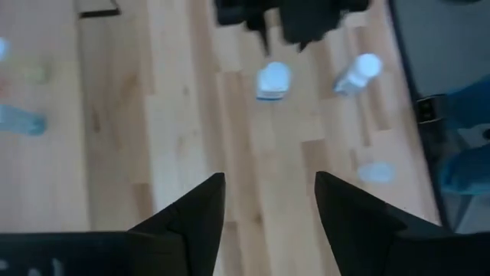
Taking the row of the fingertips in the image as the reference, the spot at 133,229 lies below it.
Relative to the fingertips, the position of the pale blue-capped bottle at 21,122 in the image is higher.
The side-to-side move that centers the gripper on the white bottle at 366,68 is 176 millimetres to the right.
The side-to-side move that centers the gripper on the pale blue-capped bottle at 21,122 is 229 millimetres to the left.
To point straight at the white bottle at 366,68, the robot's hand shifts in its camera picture up.
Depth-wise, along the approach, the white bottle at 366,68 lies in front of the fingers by 309 millimetres.
